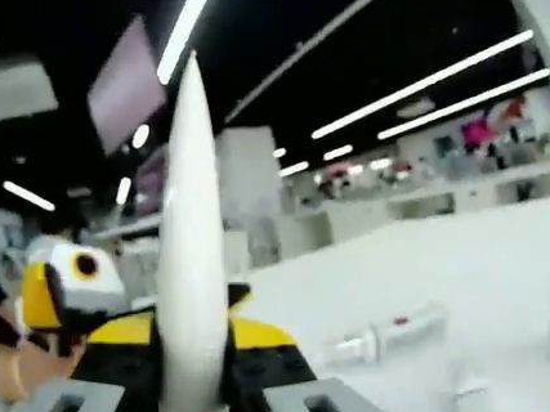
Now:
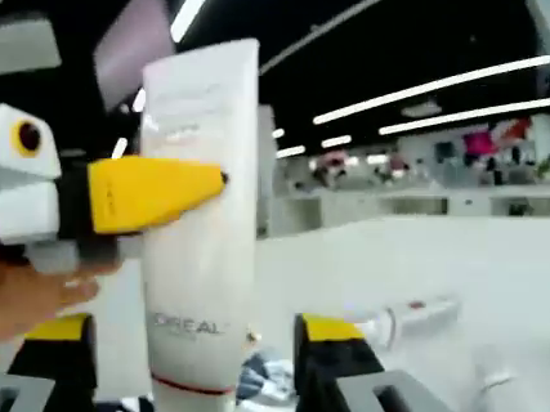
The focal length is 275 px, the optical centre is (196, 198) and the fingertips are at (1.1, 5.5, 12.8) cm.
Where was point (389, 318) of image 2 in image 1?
[373, 335]
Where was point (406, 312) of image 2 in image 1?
[390, 328]
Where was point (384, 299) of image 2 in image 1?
[375, 316]
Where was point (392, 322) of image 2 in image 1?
[376, 339]
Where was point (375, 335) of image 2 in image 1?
[361, 353]
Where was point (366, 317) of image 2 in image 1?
[352, 336]
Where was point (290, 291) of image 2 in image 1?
[288, 317]
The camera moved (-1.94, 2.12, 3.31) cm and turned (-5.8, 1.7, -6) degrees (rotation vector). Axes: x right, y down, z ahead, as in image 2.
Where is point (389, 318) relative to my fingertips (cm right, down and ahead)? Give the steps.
Same point in image 1: (373, 335)
Lens distortion: too large to triangulate
Depth by eye ≈ 16.0 cm
Right of the camera ≈ 15.1 cm
Down from the camera ≈ 9.5 cm
Offset = (right, down, depth) - fingertips = (15.1, 9.5, 16.0) - (1.1, 5.5, 12.8) = (14.0, 4.0, 3.2) cm
Would the fingertips close on that exact spot? no
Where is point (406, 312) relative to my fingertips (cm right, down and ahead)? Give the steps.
Same point in image 1: (390, 328)
Lens distortion: too large to triangulate
Depth by eye ≈ 15.8 cm
Right of the camera ≈ 16.8 cm
Down from the camera ≈ 9.2 cm
Offset = (right, down, depth) - fingertips = (16.8, 9.2, 15.8) - (1.1, 5.5, 12.8) = (15.7, 3.7, 3.0) cm
Would the fingertips close on that exact spot? no
